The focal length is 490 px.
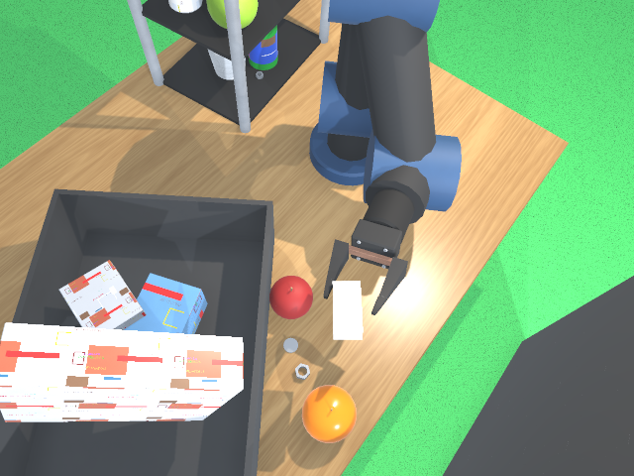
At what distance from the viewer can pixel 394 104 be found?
596mm

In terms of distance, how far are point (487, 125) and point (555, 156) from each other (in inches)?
5.27

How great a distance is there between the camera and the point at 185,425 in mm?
652

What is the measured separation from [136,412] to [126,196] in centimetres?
29.3

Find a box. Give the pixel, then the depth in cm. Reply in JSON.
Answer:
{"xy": [102, 299], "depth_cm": 62.5}

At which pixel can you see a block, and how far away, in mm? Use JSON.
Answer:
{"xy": [347, 310], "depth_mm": 540}

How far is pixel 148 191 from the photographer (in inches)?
32.02

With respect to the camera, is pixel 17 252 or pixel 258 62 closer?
pixel 17 252

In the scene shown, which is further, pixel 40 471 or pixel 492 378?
pixel 492 378

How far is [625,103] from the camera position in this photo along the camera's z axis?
205.2 centimetres

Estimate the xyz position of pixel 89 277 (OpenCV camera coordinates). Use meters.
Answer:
(-0.297, 0.051, 0.635)

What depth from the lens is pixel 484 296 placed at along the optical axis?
5.322 feet

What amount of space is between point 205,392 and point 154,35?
197.9cm

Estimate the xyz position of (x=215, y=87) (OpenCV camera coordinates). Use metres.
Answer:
(-0.191, -0.282, 0.914)

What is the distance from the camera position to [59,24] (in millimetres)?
2062

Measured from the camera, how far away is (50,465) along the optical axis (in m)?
0.62

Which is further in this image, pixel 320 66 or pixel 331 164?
pixel 320 66

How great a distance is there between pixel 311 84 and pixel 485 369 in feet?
3.46

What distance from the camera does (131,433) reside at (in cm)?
64.4
